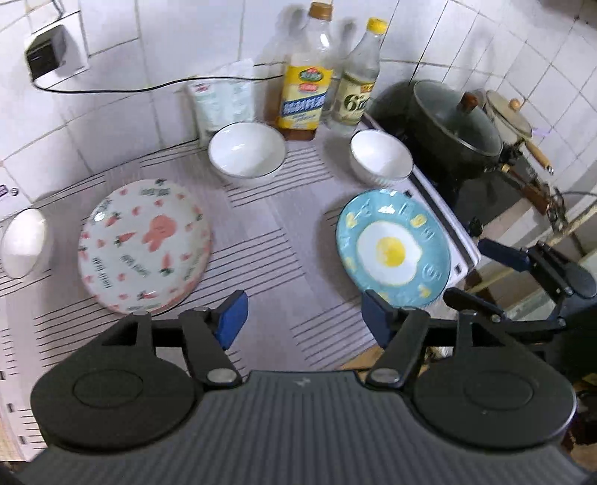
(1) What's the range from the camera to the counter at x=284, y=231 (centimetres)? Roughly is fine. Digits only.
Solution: 42
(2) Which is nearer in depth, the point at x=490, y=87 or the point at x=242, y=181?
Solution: point at x=242, y=181
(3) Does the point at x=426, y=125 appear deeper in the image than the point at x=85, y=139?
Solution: Yes.
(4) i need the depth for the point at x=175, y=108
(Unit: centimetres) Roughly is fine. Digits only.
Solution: 41
